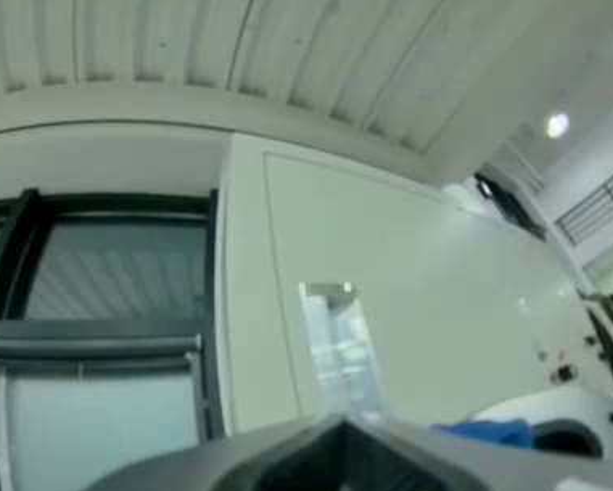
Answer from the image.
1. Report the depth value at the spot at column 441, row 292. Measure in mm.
200 millimeters
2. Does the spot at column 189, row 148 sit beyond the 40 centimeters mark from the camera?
yes
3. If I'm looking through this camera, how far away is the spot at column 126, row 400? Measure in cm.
60.9 centimeters
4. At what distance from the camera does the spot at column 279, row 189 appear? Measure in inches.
8.2 inches
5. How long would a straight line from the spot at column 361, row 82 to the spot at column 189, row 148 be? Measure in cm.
88.1 centimeters
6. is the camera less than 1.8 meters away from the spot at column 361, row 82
yes
